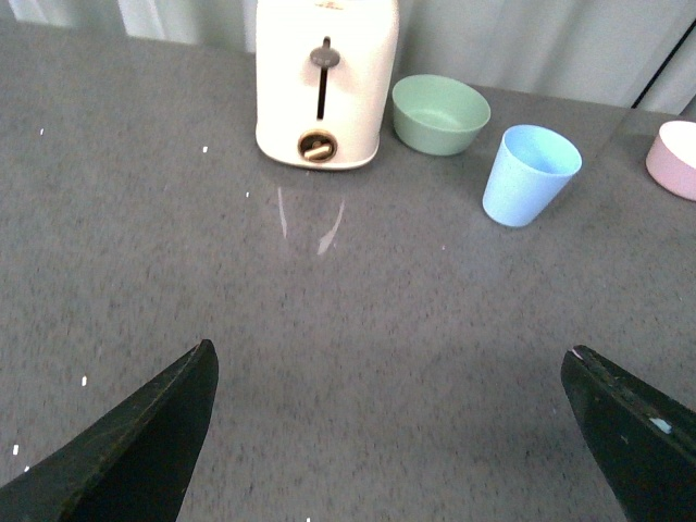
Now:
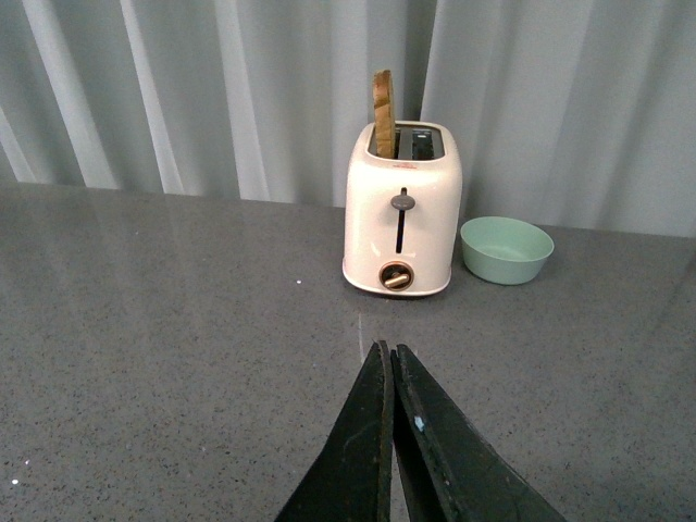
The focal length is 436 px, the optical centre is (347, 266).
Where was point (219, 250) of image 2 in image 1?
[102, 106]
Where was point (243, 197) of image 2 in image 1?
[129, 32]
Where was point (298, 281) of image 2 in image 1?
[204, 148]
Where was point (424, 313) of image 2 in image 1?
[347, 188]
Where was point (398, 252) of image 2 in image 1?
[319, 119]
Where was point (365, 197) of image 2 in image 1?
[278, 46]
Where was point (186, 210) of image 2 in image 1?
[53, 47]
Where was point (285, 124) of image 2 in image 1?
out of view
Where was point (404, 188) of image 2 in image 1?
[327, 38]
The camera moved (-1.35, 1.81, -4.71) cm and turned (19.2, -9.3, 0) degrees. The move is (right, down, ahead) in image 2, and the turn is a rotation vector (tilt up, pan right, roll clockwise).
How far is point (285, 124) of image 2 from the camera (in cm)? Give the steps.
Match in image 1: out of view, so can't triangulate
Depth by eye ≈ 69.8 cm
